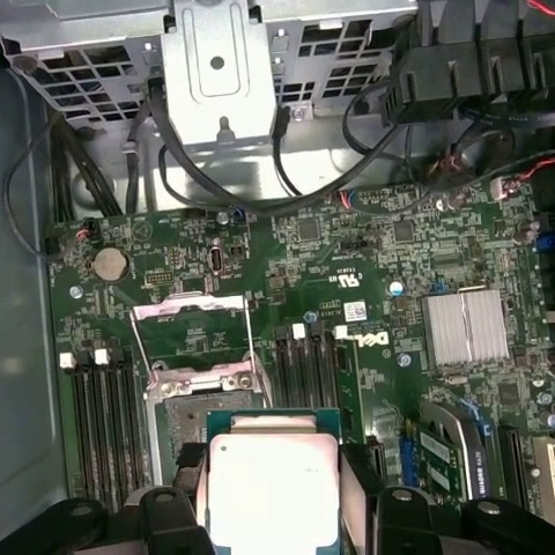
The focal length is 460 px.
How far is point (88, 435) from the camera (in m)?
0.274
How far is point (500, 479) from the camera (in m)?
0.272
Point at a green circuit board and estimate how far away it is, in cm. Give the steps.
Position in the image: (343, 274)
Opposite edges: (60, 371), (549, 339)
Span in pixels = sqrt((549 - 60)^2 + (371 - 339)^2) = 490 px
Physical span: about 29.3 cm
Depth = focal length * physical span / span in pixels = 460 * 29.3 / 490 = 27.5 cm
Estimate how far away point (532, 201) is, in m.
0.283
